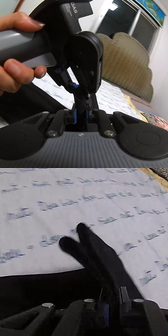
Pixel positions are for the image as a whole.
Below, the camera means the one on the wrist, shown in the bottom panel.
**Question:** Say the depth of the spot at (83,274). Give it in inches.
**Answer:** I'd say 10.6 in.

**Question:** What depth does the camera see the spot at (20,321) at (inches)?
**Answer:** 3.1 in from the camera.

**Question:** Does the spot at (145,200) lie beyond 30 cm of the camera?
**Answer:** Yes.

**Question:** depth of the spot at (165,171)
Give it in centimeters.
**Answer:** Around 81.6 cm.

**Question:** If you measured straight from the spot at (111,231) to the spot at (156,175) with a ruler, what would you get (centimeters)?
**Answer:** Just about 48.2 cm.

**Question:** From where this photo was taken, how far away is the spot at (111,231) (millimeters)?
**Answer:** About 348 mm.

